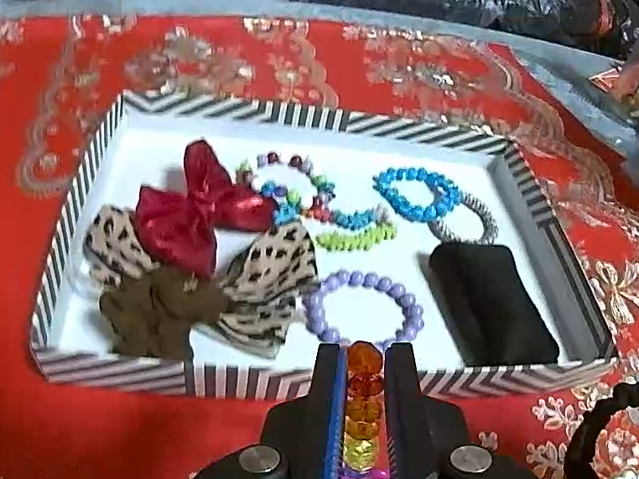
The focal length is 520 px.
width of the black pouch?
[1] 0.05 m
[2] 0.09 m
[1] 0.05 m
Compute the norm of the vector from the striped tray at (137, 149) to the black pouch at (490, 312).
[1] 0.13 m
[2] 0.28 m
[2] 0.28 m
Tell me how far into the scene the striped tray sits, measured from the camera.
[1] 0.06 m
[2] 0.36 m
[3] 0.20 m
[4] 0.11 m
[2] 0.36 m
